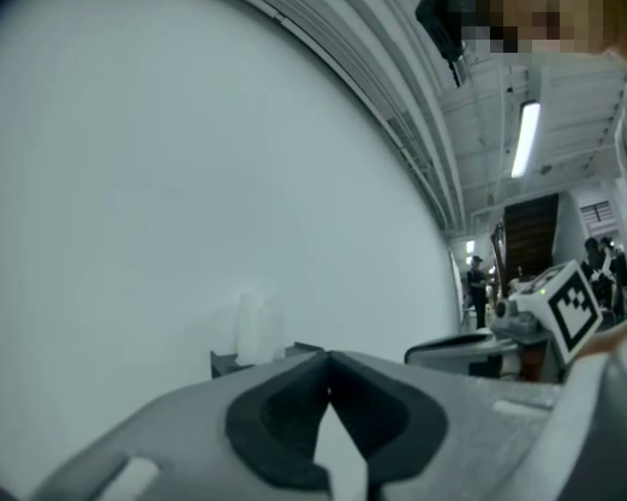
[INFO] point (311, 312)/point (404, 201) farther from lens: point (404, 201)
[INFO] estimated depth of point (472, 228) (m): 2.84
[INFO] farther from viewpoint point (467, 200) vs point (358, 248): point (467, 200)
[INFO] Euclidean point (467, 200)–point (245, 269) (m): 3.38
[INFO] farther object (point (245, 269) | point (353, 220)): point (353, 220)
